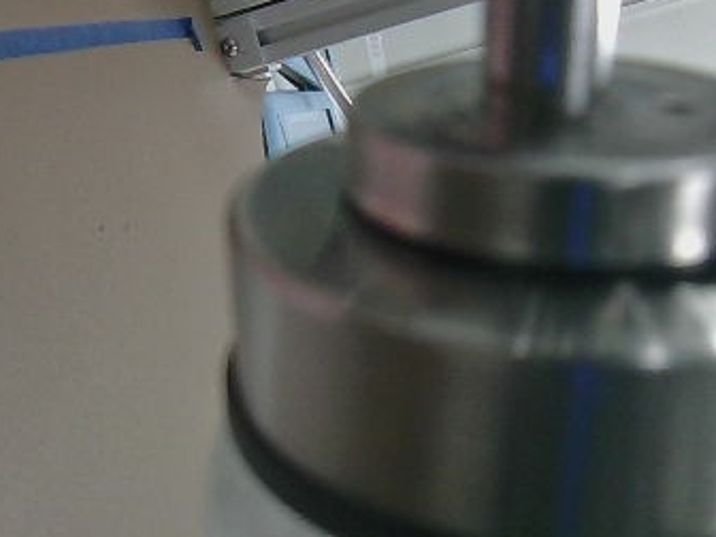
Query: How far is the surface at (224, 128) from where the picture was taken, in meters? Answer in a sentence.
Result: Along the camera's viewing axis, the surface at (224, 128) is 0.553 meters out.
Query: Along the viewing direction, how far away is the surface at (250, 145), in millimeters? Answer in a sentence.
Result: The camera is separated from the surface at (250, 145) by 586 millimeters.
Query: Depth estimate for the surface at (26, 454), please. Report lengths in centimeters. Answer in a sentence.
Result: Looking through the camera, the surface at (26, 454) is about 31.9 centimeters away.
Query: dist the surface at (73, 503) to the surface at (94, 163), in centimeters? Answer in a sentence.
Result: The vector from the surface at (73, 503) to the surface at (94, 163) has a length of 14.3 centimeters.
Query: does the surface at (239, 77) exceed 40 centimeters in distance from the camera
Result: Yes.
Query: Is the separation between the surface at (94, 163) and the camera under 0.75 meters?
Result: Yes.
